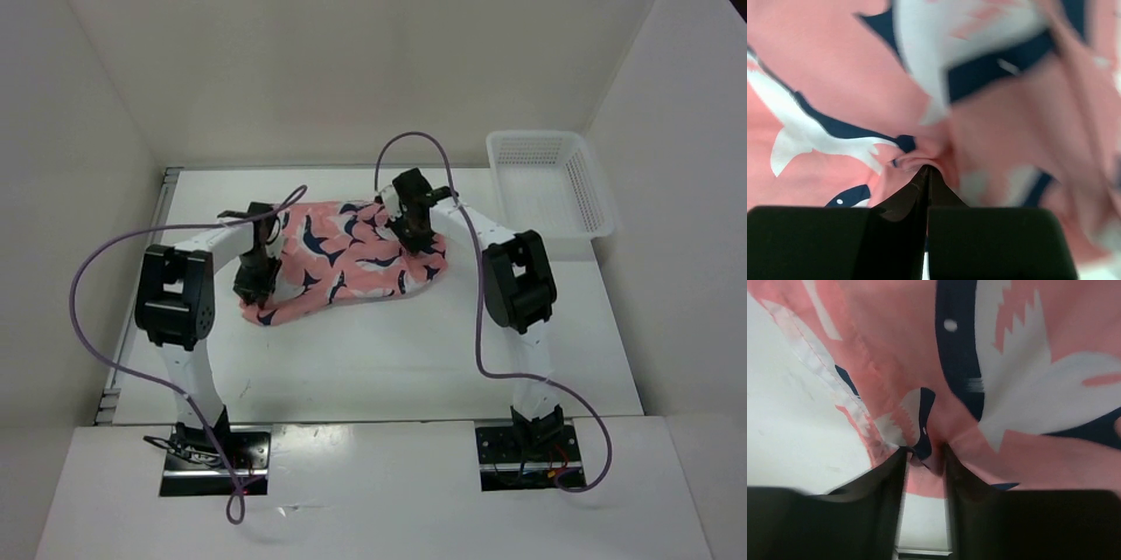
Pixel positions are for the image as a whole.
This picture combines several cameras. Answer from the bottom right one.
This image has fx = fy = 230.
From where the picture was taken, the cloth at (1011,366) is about 10.0 cm away.
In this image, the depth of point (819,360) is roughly 10.9 cm.
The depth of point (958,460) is 11.2 cm.
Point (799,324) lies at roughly 9.9 cm from the camera.
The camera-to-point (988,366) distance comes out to 10.1 cm.
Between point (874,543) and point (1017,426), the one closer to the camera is point (874,543).
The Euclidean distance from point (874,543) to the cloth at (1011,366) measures 8.6 cm.
